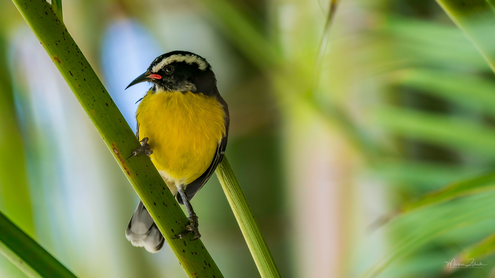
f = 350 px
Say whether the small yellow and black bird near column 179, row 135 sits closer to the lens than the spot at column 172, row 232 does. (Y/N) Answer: N
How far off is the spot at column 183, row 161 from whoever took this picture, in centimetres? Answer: Around 16.4 centimetres
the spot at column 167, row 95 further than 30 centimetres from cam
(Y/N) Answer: N
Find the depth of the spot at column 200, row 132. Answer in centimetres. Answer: Around 16.6 centimetres
